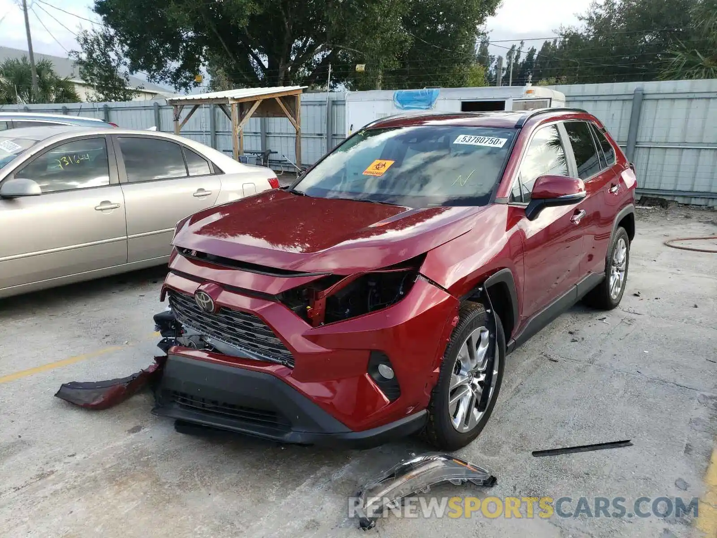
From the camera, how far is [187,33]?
27.4 meters

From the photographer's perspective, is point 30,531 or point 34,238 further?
point 34,238

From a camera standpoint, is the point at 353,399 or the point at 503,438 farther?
the point at 503,438

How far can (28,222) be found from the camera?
187 inches

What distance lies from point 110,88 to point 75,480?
36766mm

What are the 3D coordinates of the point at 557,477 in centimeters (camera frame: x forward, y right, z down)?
(287, 99, 104)

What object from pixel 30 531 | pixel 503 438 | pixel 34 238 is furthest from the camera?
pixel 34 238

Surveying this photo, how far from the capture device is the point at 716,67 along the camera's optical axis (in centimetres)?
1405

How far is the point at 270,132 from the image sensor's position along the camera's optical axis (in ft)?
61.7

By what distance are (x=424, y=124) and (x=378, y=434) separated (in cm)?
241

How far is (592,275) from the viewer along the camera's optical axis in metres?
4.71

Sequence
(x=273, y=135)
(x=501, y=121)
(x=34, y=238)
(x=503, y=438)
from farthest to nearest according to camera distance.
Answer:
1. (x=273, y=135)
2. (x=34, y=238)
3. (x=501, y=121)
4. (x=503, y=438)

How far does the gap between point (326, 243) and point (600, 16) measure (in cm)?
4220

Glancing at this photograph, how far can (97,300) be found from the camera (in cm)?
553

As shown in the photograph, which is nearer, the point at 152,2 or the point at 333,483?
the point at 333,483

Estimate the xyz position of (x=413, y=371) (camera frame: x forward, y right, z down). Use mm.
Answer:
(2576, 248, 461)

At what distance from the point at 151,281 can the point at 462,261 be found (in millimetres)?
4382

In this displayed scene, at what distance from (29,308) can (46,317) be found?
363 millimetres

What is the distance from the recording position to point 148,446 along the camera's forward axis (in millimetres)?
3074

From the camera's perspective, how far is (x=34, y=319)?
499 centimetres

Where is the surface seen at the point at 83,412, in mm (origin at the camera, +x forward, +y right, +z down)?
(3439, -1649, 858)

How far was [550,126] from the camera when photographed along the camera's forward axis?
4148 millimetres

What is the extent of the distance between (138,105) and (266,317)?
22.1 m
